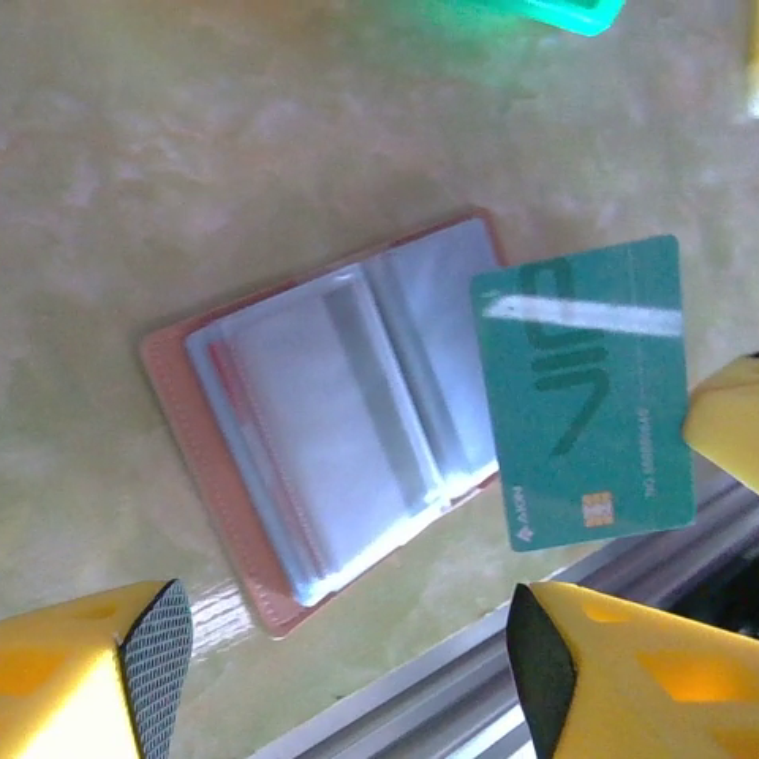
Gripper aimed at the card holder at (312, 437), within 2 centimetres? True or false?
false

What's the fingertip-to-target distance if the target is the teal-green credit card? Tell me briefly.
roughly 10.1 centimetres

would 20 centimetres of forward travel leave the gripper short of the card holder
True or false?
false

